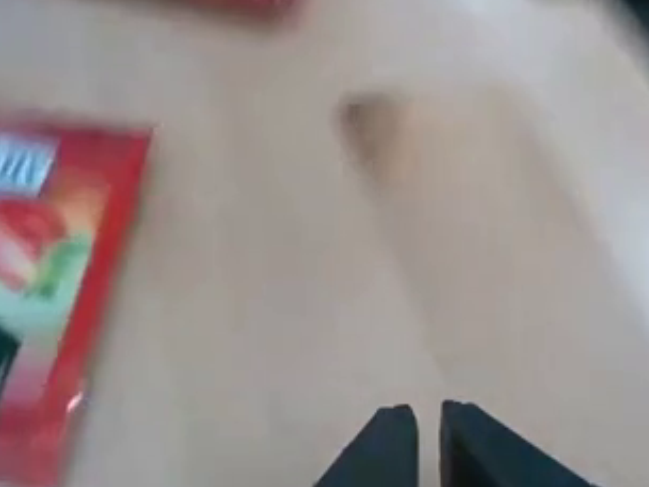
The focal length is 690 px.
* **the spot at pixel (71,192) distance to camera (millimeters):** 134
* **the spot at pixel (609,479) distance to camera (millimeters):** 114
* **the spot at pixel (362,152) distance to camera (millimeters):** 155
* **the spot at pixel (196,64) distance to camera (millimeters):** 166
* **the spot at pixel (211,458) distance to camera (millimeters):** 111
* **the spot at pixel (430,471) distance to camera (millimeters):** 112
